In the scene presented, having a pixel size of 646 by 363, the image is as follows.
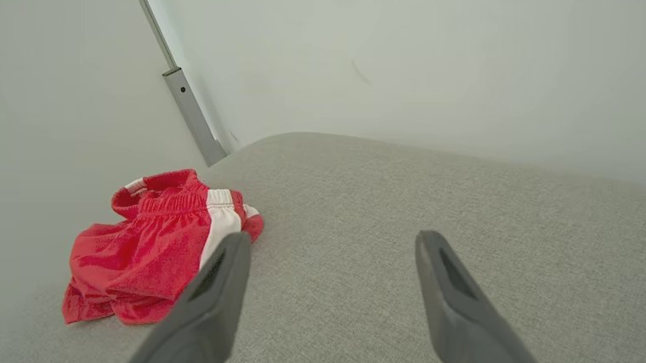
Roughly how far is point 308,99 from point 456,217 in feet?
1.601

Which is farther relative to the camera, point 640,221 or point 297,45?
point 297,45

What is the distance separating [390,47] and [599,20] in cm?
24.9

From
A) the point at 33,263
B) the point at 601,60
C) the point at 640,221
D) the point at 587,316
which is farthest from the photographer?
the point at 33,263

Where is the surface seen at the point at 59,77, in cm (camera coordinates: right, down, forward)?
(-49.1, -19.3, 80.3)

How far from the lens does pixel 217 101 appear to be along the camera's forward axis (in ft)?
3.148

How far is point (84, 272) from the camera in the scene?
298 millimetres

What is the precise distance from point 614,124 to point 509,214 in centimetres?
22.4

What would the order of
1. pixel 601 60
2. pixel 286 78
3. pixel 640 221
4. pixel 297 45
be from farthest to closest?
pixel 286 78
pixel 297 45
pixel 601 60
pixel 640 221

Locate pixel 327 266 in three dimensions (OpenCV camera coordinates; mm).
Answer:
(3, 59, 288)

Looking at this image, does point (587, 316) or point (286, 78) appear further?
point (286, 78)

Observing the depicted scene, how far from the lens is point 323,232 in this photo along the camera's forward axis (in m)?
0.324

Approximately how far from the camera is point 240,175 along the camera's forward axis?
1.551ft

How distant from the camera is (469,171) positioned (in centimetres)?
35.4

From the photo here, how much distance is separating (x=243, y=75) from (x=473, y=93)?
18.78 inches

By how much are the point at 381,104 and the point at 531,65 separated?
230 millimetres

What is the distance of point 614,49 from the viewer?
376 mm

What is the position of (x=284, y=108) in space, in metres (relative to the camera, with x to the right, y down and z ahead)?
(-0.073, -0.138, 0.806)

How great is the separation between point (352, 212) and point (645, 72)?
302mm

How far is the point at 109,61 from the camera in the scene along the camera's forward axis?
2.810ft

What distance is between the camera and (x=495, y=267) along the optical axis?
244 mm

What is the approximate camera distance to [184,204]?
324 mm

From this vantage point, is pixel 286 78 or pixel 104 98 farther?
pixel 104 98
